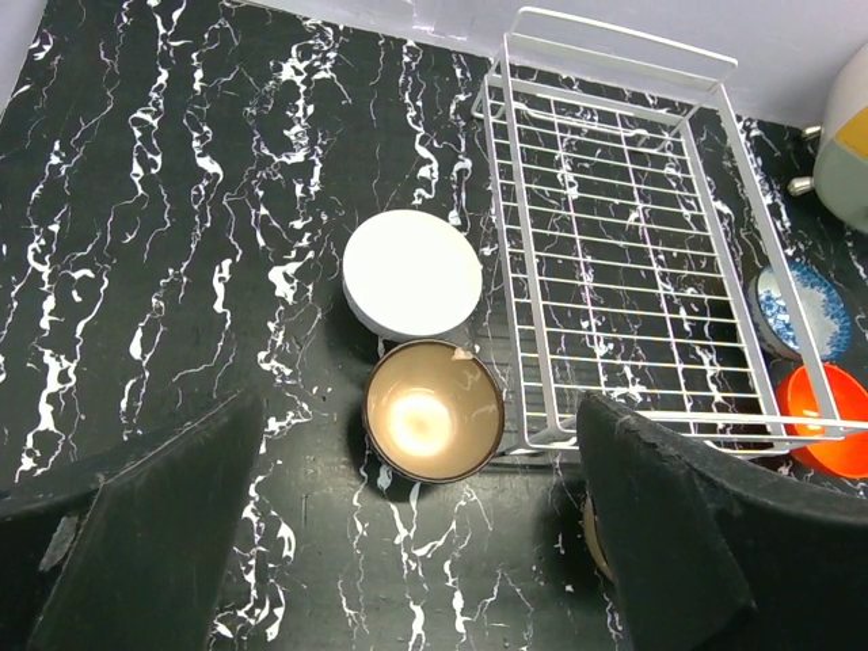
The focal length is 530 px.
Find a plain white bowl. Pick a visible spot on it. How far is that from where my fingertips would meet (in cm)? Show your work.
Where the fingertips would meet: at (417, 397), depth ~ 14.9 cm
Plain white bowl: at (411, 270), depth ~ 44.1 cm
Ahead = object depth - fingertip depth = 44.1 - 14.9 = 29.2 cm
Right of the fingertips ~ -0.9 cm
Down from the fingertips ~ -6.7 cm
Total distance = sqrt(ahead**2 + right**2 + down**2) = sqrt(29.2**2 + (-0.9)**2 + (-6.7)**2) = 30.0 cm
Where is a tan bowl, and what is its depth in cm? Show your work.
Pixel: (431, 412)
Edges: (434, 341), (434, 482)
Size in the image = 482 - 341 = 141 px
Actual size ~ 10.9 cm
Distance from the camera = focal length * actual size / size in the image = 530 * 10.9 / 141 = 41.0 cm
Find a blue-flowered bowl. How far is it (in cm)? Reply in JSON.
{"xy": [823, 308], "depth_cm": 58.2}
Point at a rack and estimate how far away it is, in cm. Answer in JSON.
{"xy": [628, 308], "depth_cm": 56.5}
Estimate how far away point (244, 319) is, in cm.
45.4
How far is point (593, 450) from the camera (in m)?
0.13
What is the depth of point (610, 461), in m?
0.12
